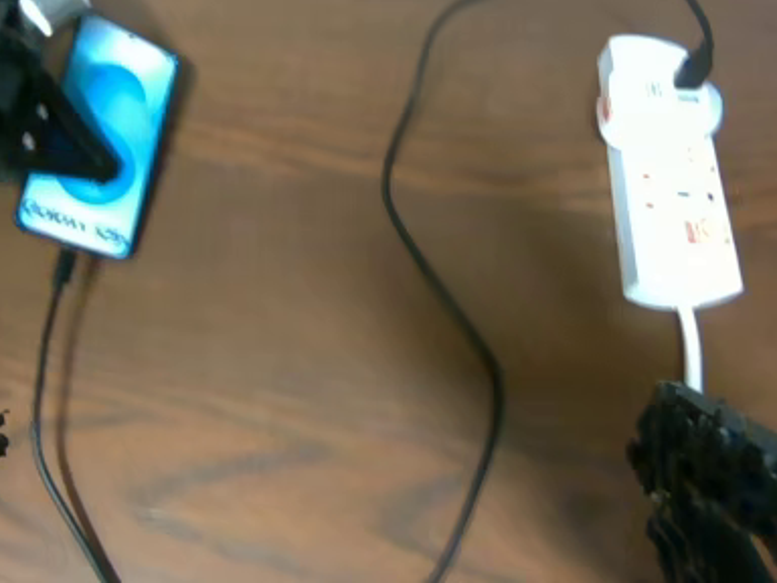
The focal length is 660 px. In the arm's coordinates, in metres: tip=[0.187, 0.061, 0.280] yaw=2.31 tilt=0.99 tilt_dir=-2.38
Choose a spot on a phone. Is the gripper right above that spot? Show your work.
Phone: pixel (81, 211)
Going straight down, the gripper lands at: (314, 580)
Error right in the image ≈ -0.144 m
Error up in the image ≈ 0.199 m
Image right, in the arm's axes = (cos(yaw), sin(yaw)) = (cos(2.31), sin(2.31)) = (-0.674, 0.739)
Image up, in the arm's axes = (-sin(yaw), cos(yaw)) = (-0.739, -0.674)
Move = error right · image right + error up · image up = -0.144 · (-0.674, 0.739) + 0.199 · (-0.739, -0.674) = (-0.050, -0.241) m
Goal = tip + move = (0.187, 0.061) + (-0.050, -0.241) = (0.137, -0.180) m
Length of the move = √((-0.050)² + (-0.241)²) = 0.246 m
Lined up (within 0.02 m)? 0.246 ≥ 0.02, so no
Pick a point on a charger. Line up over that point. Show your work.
Charger: pixel (656, 116)
Going straight down, the gripper lands at: (314, 580)
Error right in the image ≈ 0.219 m
Error up in the image ≈ 0.255 m
Image right, in the arm's axes = (cos(yaw), sin(yaw)) = (cos(2.31), sin(2.31)) = (-0.674, 0.739)
Image up, in the arm's axes = (-sin(yaw), cos(yaw)) = (-0.739, -0.674)
Move = error right · image right + error up · image up = 0.219 · (-0.674, 0.739) + 0.255 · (-0.739, -0.674) = (-0.336, -0.010) m
Goal = tip + move = (0.187, 0.061) + (-0.336, -0.010) = (-0.149, 0.051) m
Length of the move = √((-0.336)² + (-0.010)²) = 0.336 m
Lined up before the move (within 0.02 m)? 0.336 ≥ 0.02, so no
